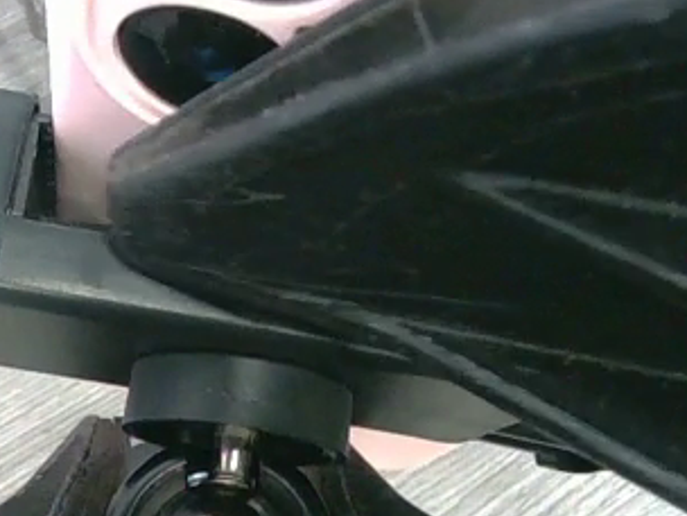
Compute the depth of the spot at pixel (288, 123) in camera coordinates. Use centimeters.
Roughly 6.4 centimeters from the viewpoint.

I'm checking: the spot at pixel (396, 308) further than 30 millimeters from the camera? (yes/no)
Yes.

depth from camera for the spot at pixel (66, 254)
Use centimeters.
It's roughly 9.0 centimeters from the lens.

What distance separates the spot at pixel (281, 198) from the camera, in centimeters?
It's 6.9 centimeters away.

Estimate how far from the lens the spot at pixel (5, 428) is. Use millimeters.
It's about 263 millimeters away.

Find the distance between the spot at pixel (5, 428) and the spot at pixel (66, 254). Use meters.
approx 0.196 meters

